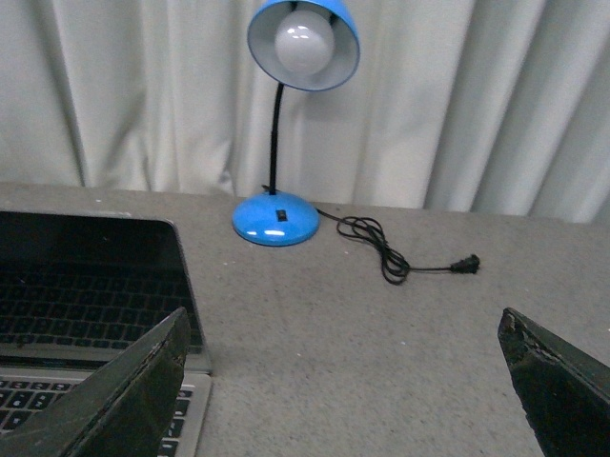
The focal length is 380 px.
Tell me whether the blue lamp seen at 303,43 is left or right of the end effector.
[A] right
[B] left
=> B
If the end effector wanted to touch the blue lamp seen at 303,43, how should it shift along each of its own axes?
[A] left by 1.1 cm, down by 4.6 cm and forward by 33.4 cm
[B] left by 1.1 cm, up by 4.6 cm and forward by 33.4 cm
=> B
